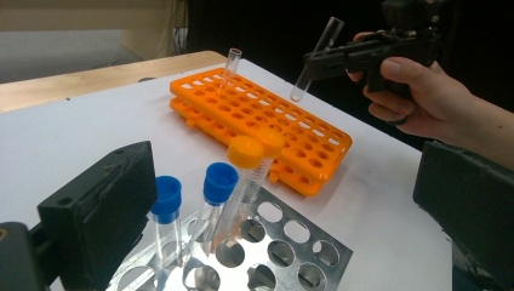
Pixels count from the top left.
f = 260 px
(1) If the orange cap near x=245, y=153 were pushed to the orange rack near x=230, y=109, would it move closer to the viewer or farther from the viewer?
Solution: farther
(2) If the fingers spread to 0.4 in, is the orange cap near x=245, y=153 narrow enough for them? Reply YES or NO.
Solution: NO
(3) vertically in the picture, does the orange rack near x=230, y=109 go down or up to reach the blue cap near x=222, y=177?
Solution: down
